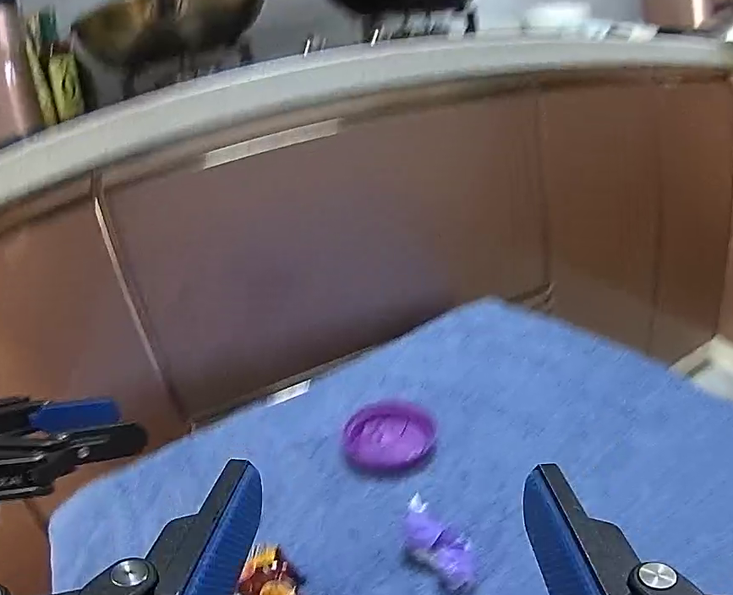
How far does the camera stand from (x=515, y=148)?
2.230ft

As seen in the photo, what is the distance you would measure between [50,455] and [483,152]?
1.995ft

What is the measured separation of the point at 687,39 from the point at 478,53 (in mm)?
492

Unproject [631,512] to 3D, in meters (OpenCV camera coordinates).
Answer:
(0.208, 0.167, 0.347)

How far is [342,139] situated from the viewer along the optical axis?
58.0 cm

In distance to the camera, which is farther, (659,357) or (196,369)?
(659,357)

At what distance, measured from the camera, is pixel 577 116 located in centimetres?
70.3

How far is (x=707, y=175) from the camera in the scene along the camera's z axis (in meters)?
0.89

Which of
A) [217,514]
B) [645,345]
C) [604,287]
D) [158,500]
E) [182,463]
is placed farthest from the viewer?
[645,345]

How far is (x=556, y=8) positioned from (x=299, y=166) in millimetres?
924

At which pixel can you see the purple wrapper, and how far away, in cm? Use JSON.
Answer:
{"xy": [442, 548], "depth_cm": 33.6}

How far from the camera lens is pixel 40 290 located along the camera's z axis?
49.2 cm

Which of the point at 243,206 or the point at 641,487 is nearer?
the point at 641,487

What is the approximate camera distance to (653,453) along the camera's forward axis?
395 millimetres

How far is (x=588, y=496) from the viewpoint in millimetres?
373

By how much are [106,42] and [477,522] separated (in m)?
0.77

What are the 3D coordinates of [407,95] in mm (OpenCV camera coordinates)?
(46, -243, 591)

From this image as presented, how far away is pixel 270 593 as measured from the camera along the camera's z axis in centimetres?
31.1
